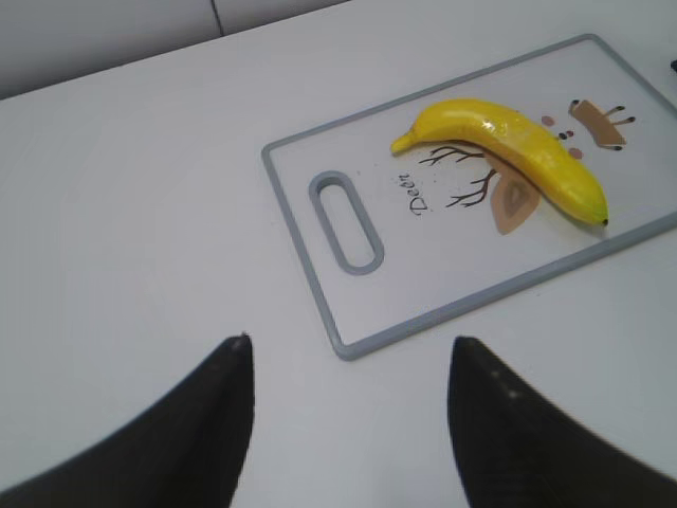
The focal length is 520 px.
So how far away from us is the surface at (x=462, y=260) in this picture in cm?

41.3 centimeters

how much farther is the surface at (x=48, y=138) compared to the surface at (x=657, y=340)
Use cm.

16.6 centimeters

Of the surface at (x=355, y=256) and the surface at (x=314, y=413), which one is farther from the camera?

the surface at (x=355, y=256)

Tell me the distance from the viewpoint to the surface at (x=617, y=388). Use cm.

35.7 centimeters

